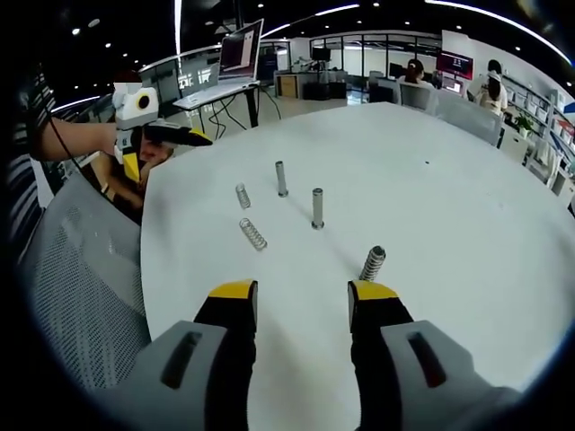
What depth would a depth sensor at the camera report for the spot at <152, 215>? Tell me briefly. 30.2 centimeters or so.
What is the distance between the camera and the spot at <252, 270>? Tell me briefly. Roughly 21.2 centimeters.
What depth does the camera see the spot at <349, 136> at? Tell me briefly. 54.6 centimeters, roughly.
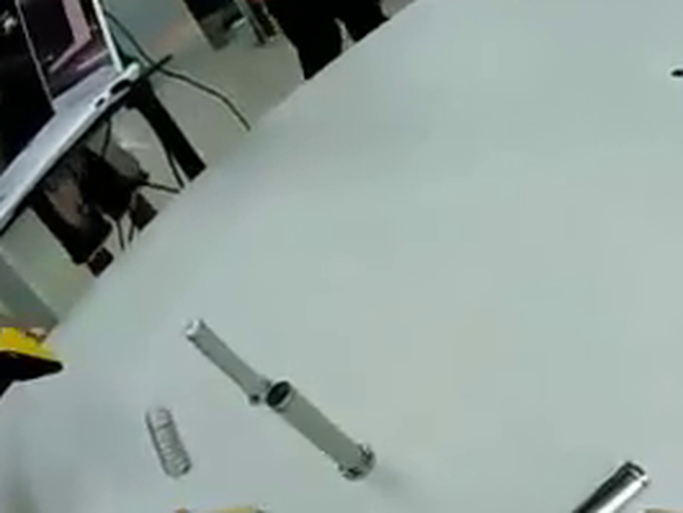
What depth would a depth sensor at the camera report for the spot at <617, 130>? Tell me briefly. 32.3 centimeters or so.
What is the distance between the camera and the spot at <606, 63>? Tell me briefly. Roughly 41.1 centimeters.
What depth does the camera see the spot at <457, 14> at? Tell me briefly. 70.5 centimeters, roughly.
